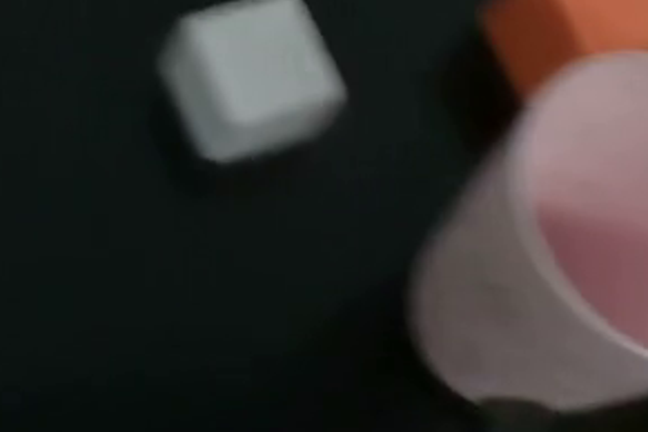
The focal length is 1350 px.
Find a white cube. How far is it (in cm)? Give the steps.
Location: (252, 72)
Opposite edges: (173, 112), (323, 42)
Size in pixels = √((323 - 173)² + (112 - 42)²) = 166 px
Actual size ≈ 4.8 cm
Distance = focal length · actual size / size in pixels = 1350 · 4.8 / 166 = 39.0 cm
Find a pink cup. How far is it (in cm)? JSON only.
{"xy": [633, 234], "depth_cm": 34.8}
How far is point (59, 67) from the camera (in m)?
0.387
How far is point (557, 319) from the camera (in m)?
0.290
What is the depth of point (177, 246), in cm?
36.8
